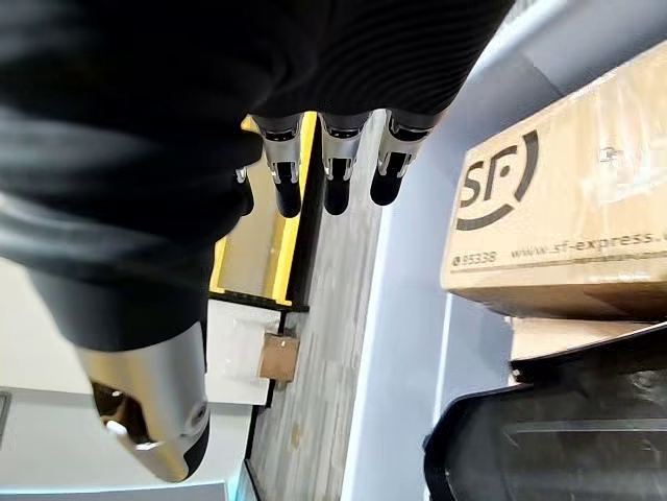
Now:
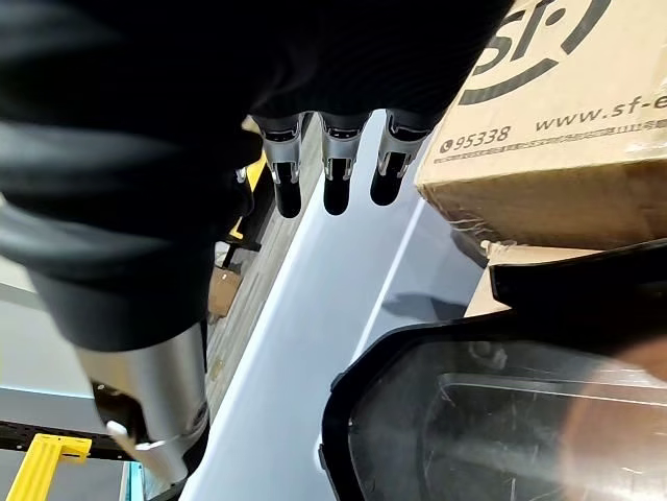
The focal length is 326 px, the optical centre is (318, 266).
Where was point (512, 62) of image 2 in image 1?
[484, 201]
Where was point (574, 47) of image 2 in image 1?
[521, 198]
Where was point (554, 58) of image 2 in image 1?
[511, 204]
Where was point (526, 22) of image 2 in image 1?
[487, 171]
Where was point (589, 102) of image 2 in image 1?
[539, 241]
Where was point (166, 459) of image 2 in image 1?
on the gripper
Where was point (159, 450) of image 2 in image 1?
on the gripper
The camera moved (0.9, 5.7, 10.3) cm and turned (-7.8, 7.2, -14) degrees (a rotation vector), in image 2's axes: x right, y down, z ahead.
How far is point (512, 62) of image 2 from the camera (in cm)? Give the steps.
Match in image 1: (484, 201)
Lens distortion: small
Without the rotation = (484, 201) rotated by (7.8, -7.2, 14) degrees = (455, 196)
Disparity in y = 196 - 62 = 134 px
Pixels from centre = 196 - 266 = -70 px
Depth = (focal length * move down - pixels from centre * move ahead) / disparity = (326 * 5.7 - (-70) * 10.3) / 134 = (1858.2 - (-721)) / 134 = 2579.2 / 134 = 19.2 cm
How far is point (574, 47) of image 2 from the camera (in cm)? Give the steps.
Match in image 1: (521, 198)
Lens distortion: small
Without the rotation = (521, 198) rotated by (7.8, -7.2, 14) degrees = (488, 202)
Disparity in y = 202 - 47 = 155 px
Pixels from centre = 202 - 266 = -64 px
Depth = (focal length * move down - pixels from centre * move ahead) / disparity = (326 * 5.7 - (-64) * 10.3) / 155 = (1858.2 - (-659.2)) / 155 = 2517.4 / 155 = 16.2 cm
